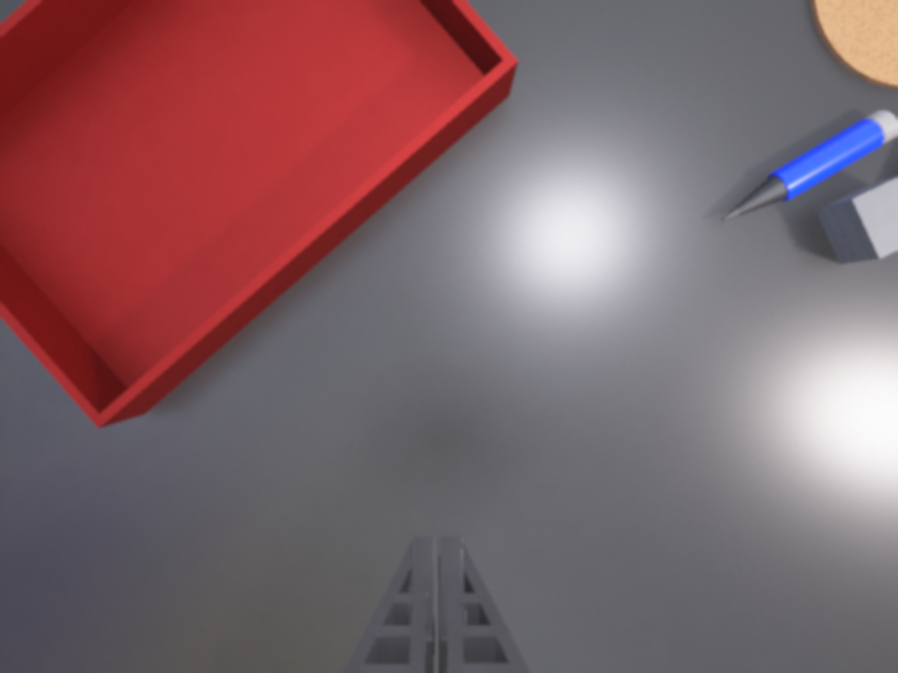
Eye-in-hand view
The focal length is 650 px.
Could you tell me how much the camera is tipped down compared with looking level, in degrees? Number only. 89
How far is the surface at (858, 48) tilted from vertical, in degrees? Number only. 90
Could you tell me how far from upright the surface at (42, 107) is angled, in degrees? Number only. 90
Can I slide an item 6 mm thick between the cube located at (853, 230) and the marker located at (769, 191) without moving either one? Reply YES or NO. YES.
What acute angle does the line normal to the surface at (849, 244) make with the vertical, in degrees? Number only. 90
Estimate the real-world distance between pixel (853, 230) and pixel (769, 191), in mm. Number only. 41
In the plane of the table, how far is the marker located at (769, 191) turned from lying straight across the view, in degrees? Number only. 30
